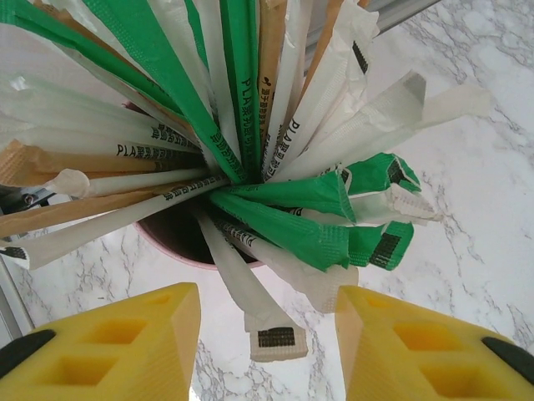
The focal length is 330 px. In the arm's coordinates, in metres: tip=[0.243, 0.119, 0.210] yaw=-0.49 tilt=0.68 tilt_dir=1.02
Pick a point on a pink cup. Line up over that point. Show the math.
Pink cup: at (179, 255)
Where the gripper would land: (259, 268)
Error right in the image ≈ -0.037 m
Error up in the image ≈ 0.013 m
Image right, in the arm's axes = (cos(yaw), sin(yaw)) = (cos(-0.49), sin(-0.49)) = (0.882, -0.471)
Image up, in the arm's axes = (-sin(yaw), cos(yaw)) = (0.471, 0.882)
Move = error right · image right + error up · image up = -0.037 · (0.882, -0.471) + 0.013 · (0.471, 0.882) = (-0.027, 0.029) m
New position = tip + move = (0.243, 0.119) + (-0.027, 0.029) = (0.216, 0.148) m
Length of the move = √((-0.027)² + 0.029²) = 0.040 m
Lined up before the move (within 0.02 m)? 0.040 ≥ 0.02, so no
